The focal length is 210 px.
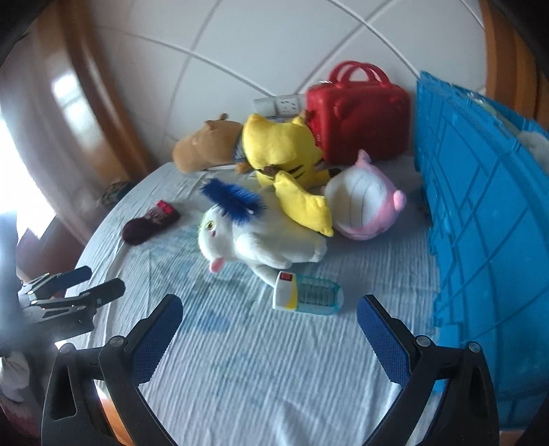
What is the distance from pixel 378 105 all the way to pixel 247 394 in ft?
2.200

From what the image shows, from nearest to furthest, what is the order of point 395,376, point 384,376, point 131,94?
point 395,376 → point 384,376 → point 131,94

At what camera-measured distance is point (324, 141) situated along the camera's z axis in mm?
501

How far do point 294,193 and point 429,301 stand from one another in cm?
31.3

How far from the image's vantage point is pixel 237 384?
0.914 feet

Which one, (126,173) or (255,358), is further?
(126,173)

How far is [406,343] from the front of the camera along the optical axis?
0.062 meters

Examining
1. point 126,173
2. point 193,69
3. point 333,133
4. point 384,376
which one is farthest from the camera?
point 126,173

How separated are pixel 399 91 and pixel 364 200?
0.381 meters

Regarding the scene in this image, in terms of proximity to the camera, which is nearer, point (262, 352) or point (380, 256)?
point (262, 352)

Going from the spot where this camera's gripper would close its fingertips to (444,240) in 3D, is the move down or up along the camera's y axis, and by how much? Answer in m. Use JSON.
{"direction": "up", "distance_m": 0.026}

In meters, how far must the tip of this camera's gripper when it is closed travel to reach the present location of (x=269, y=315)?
0.245

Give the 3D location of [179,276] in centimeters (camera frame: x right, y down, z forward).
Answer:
(-20.7, 9.9, 44.9)

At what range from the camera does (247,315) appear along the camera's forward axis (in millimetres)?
359

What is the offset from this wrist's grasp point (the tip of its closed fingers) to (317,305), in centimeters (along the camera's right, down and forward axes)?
(7.5, 7.9, 18.9)

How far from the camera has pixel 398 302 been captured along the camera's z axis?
0.305m

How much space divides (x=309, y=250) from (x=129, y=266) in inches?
19.67

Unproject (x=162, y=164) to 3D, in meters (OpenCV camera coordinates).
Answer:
(-0.590, -0.377, 1.017)

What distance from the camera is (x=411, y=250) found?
35.8 cm

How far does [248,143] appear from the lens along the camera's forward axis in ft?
1.252

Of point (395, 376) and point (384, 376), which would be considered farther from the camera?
point (384, 376)

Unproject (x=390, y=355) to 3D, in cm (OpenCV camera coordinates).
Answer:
(5.1, 5.2, 6.8)

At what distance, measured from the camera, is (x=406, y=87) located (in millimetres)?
458

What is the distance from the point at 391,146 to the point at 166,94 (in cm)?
88.0

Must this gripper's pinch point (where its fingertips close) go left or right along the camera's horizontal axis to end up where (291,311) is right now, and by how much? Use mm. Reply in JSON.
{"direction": "right", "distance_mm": 33}

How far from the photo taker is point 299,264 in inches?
15.75

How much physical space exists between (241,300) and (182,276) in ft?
0.530
